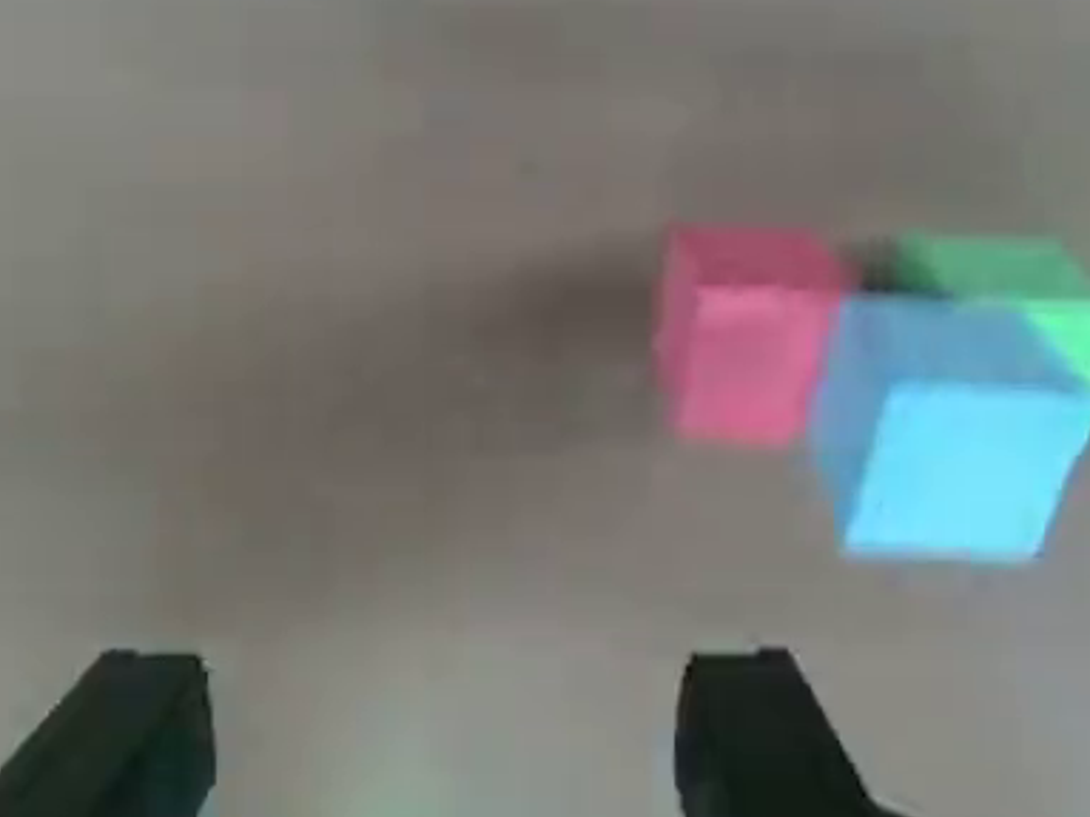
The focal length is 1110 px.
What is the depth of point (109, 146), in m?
0.398
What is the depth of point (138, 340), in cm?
43.1
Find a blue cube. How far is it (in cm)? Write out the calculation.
Pixel: (954, 425)
Edge pixels: (812, 421), (1087, 440)
Size in pixels = sqrt((1087 - 812)^2 + (440 - 421)^2) = 276 px
True size: about 8.5 cm
Depth = focal length * true size / size in pixels = 1110 * 8.5 / 276 = 34.2 cm
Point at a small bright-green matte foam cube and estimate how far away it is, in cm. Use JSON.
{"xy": [1074, 311], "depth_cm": 37.1}
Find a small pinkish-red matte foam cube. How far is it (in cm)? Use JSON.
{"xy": [752, 297], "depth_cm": 37.1}
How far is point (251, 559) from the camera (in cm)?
47.9
